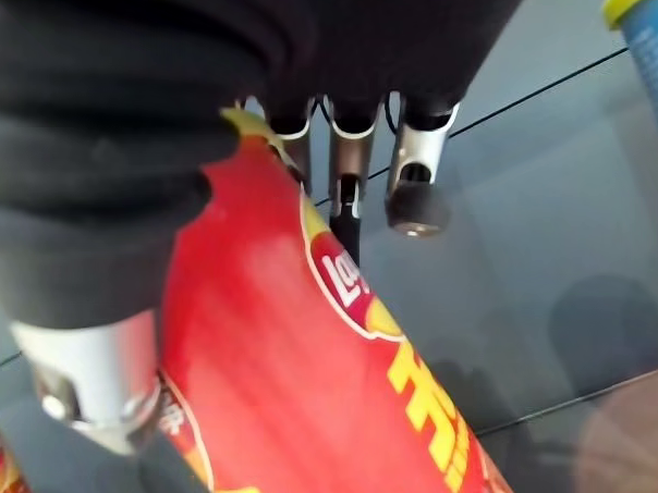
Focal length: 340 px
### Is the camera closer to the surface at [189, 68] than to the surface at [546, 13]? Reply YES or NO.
YES

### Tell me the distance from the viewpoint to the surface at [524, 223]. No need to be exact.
11 in

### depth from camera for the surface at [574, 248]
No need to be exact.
11 in

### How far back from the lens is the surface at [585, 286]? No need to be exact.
11 in

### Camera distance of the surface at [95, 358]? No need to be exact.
2 in

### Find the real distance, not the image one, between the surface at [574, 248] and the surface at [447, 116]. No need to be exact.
9 in

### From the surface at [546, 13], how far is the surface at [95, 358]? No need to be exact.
12 in

